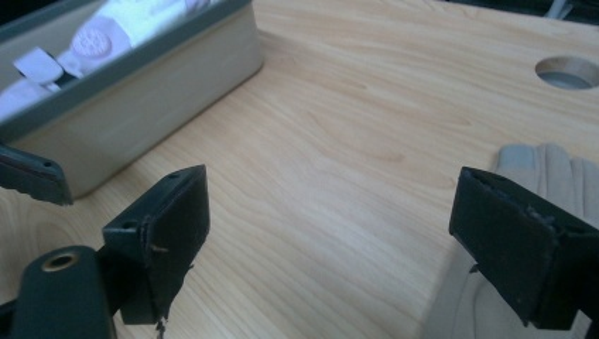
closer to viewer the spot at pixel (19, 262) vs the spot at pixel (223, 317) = the spot at pixel (223, 317)
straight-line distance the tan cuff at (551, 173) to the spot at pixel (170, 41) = 11.8 inches
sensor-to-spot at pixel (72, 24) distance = 13.5 inches
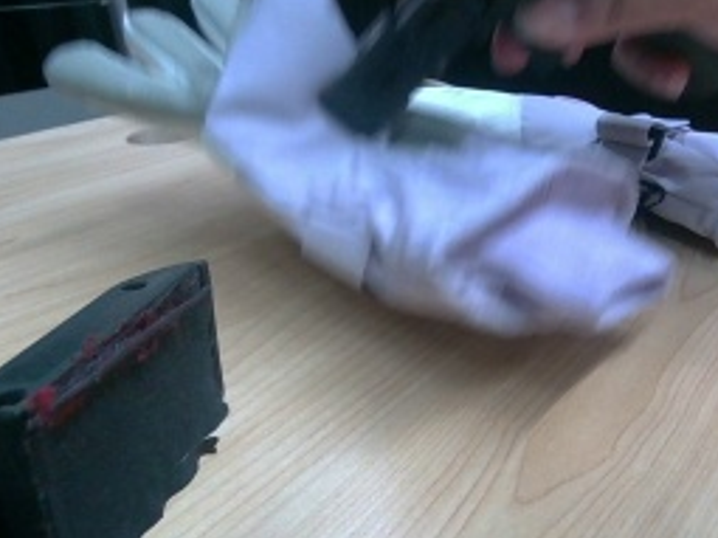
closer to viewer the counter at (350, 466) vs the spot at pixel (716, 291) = the counter at (350, 466)
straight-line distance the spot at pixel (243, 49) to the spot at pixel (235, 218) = 4.4 inches
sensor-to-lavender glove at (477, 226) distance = 7.4 inches
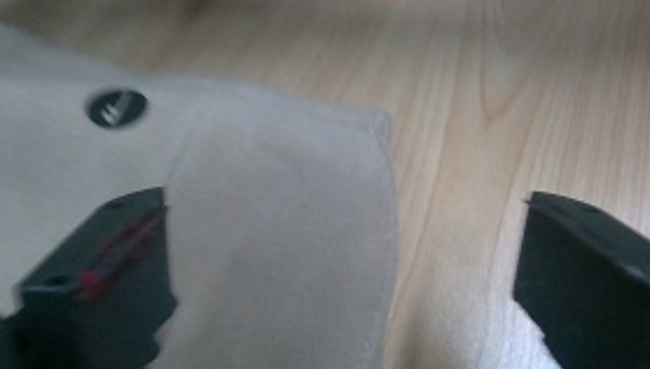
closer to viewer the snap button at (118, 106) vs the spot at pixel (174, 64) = the snap button at (118, 106)
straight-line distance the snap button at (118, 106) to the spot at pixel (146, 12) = 4.3 inches
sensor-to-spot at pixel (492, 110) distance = 6.5 inches
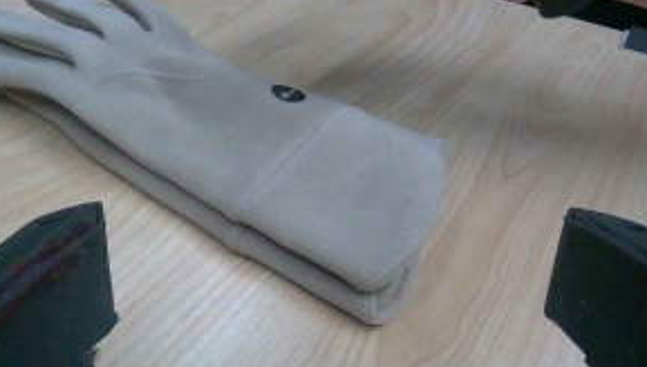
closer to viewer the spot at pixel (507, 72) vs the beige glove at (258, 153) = the beige glove at (258, 153)
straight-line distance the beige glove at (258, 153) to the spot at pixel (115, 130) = 2.5 inches
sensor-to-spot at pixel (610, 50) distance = 14.3 inches
